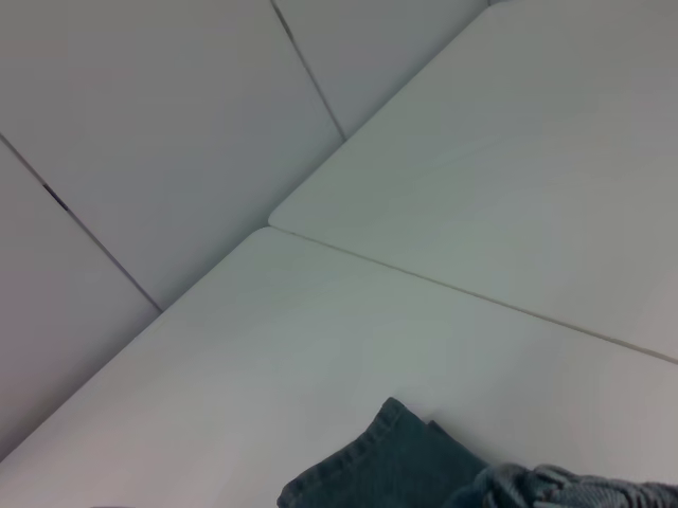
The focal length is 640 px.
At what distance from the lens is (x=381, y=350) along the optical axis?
637 mm

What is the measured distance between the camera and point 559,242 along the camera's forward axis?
24.94 inches

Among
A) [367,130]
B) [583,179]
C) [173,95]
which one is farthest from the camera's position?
[367,130]

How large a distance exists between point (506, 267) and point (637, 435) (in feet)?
0.730

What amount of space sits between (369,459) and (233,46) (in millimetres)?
587

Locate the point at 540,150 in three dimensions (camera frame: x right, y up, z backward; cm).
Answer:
(23.0, 12.4, -76.1)

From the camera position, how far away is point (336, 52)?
97.7cm

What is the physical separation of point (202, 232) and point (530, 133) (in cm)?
46.2

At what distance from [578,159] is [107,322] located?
624 mm

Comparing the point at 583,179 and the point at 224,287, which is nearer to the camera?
the point at 583,179

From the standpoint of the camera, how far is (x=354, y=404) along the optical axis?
1.972ft

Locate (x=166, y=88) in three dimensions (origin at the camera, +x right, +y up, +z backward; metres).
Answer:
(-0.229, 0.214, -0.826)

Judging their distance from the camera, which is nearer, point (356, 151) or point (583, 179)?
point (583, 179)

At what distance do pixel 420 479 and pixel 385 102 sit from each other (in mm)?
713

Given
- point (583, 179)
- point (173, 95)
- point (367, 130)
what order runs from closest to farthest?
point (583, 179)
point (173, 95)
point (367, 130)

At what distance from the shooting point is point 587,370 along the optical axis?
1.688ft

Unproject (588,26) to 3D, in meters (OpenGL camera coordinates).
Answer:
(0.345, 0.325, -0.921)

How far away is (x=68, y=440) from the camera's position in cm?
76.5

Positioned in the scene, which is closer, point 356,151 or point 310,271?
point 310,271

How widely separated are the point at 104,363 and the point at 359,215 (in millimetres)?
397

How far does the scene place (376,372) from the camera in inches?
24.38

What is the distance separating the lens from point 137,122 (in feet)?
2.671

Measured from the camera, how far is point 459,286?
65.4 centimetres
